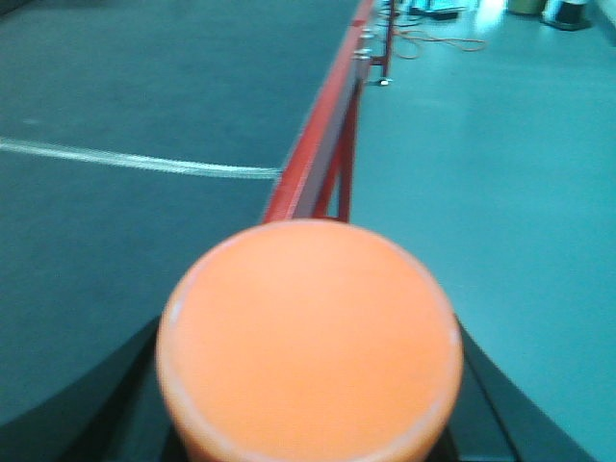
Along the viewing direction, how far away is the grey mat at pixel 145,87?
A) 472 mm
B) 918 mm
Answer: B
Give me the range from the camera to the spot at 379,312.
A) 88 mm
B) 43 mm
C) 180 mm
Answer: A
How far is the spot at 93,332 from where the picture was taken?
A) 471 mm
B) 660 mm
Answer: A
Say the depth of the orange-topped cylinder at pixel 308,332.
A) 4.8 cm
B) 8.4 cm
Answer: B
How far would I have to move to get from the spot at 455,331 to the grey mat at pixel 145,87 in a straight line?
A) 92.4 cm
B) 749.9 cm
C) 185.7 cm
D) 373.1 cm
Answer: A
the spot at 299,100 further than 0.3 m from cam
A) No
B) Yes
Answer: B
